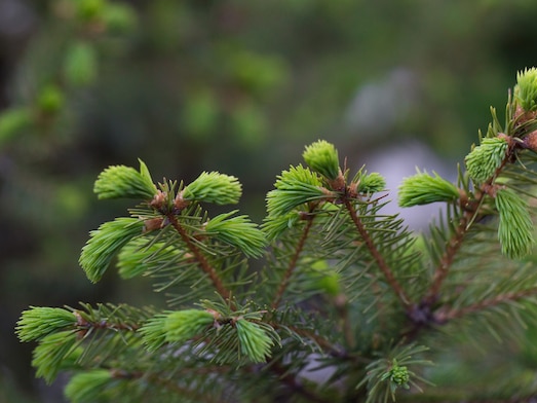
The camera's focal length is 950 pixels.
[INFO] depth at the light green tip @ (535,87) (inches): 14.8
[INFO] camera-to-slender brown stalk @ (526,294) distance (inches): 17.0
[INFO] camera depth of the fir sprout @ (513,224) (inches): 14.9
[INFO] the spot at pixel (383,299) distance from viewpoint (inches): 17.1
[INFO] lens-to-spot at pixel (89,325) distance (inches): 15.3
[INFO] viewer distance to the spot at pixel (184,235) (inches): 15.1
